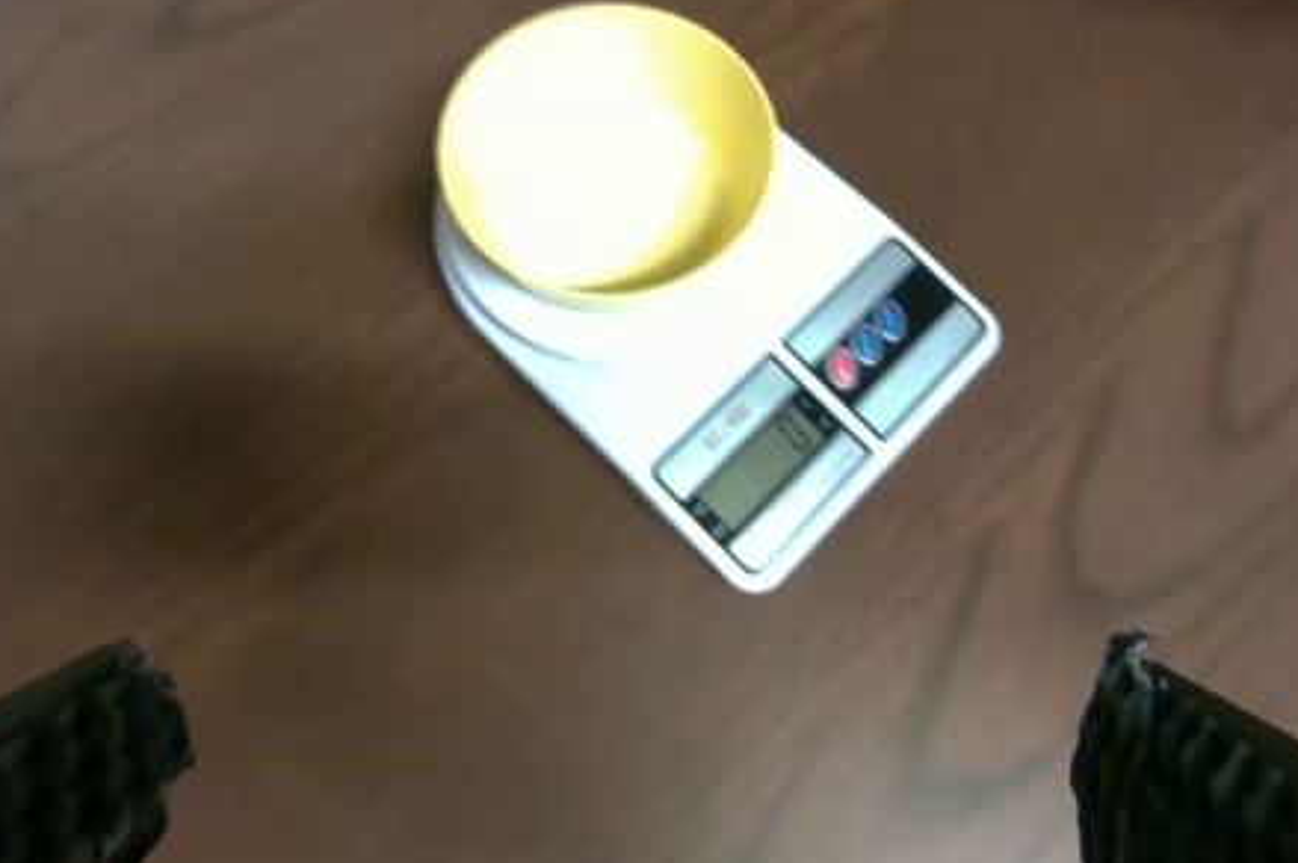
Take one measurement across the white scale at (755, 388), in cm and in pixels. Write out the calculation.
True span ≈ 15.1 cm
Opposite edges: (574, 426), (829, 171)
Span in pixels = √((829 - 574)² + (426 - 171)²) = 361 px
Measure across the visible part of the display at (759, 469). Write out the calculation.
True span ≈ 5.3 cm
Opposite edges: (715, 514), (811, 418)
Span in pixels = √((811 - 715)² + (514 - 418)²) = 136 px
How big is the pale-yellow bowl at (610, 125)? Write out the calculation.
True span ≈ 11.5 cm
Opposite edges: (495, 260), (716, 38)
Span in pixels = √((716 - 495)² + (260 - 38)²) = 313 px
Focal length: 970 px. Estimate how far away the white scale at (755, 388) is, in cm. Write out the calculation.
Distance = focal length × true span / span in pixels = 970 × 15.1 / 361 = 40.6 cm
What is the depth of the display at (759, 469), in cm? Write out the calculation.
Distance = focal length × true span / span in pixels = 970 × 5.3 / 136 = 37.8 cm
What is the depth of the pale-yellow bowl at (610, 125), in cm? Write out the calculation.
Distance = focal length × true span / span in pixels = 970 × 11.5 / 313 = 35.6 cm
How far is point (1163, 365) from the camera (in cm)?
39.5
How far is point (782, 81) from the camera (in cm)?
44.6
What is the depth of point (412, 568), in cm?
36.8
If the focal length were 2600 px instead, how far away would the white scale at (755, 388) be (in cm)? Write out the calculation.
Distance = focal length × true span / span in pixels = 2600 × 15.1 / 361 = 108.8 cm
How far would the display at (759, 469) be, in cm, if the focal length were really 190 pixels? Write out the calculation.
Distance = focal length × true span / span in pixels = 190 × 5.3 / 136 = 7.4 cm
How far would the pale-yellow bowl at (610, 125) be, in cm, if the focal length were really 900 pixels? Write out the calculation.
Distance = focal length × true span / span in pixels = 900 × 11.5 / 313 = 33.1 cm
